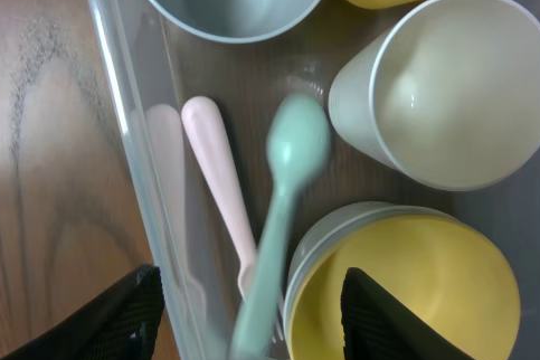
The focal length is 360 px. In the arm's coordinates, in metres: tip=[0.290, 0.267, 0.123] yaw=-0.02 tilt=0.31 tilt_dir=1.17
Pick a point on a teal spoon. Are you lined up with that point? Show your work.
Teal spoon: at (299, 135)
Spot straight below the gripper: (223, 191)
Offset right in the image ~ 0.044 m
Offset up in the image ~ 0.034 m
Image right, in the arm's axes = (cos(yaw), sin(yaw)) = (cos(-0.02), sin(-0.02)) = (1.000, -0.020)
Image up, in the arm's axes = (-sin(yaw), cos(yaw)) = (0.020, 1.000)
Move = offset right * image right + offset up * image up = 0.044 * (1.000, -0.020) + 0.034 * (0.020, 1.000) = (0.045, 0.033) m
New position = tip + move = (0.290, 0.267) + (0.045, 0.033) = (0.335, 0.300) m
Length of the move = sqrt(0.045**2 + 0.033**2) = 0.056 m
Lined up (within 0.02 m)? 0.056 >= 0.02, so no
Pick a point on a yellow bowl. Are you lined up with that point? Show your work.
Yellow bowl: at (433, 261)
Spot straight below the gripper: (223, 191)
Offset right in the image ~ 0.116 m
Offset up in the image ~ -0.034 m
Image right, in the arm's axes = (cos(yaw), sin(yaw)) = (cos(-0.02), sin(-0.02)) = (1.000, -0.020)
Image up, in the arm's axes = (-sin(yaw), cos(yaw)) = (0.020, 1.000)
Move = offset right * image right + offset up * image up = 0.116 * (1.000, -0.020) + (-0.034) * (0.020, 1.000) = (0.115, -0.036) m
New position = tip + move = (0.290, 0.267) + (0.115, -0.036) = (0.405, 0.231) m
Length of the move = sqrt(0.115**2 + (-0.036)**2) = 0.121 m
Lined up (within 0.02 m)? 0.121 >= 0.02, so no
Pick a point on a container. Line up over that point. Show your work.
Container: at (537, 212)
Spot straight below the gripper: (223, 191)
Offset right in the image ~ 0.218 m
Offset up in the image ~ -0.020 m
Image right, in the arm's axes = (cos(yaw), sin(yaw)) = (cos(-0.02), sin(-0.02)) = (1.000, -0.020)
Image up, in the arm's axes = (-sin(yaw), cos(yaw)) = (0.020, 1.000)
Move = offset right * image right + offset up * image up = 0.218 * (1.000, -0.020) + (-0.020) * (0.020, 1.000) = (0.218, -0.024) m
New position = tip + move = (0.290, 0.267) + (0.218, -0.024) = (0.508, 0.243) m
Length of the move = sqrt(0.218**2 + (-0.024)**2) = 0.219 m
Lined up already (within 0.02 m)? 0.219 >= 0.02, so no
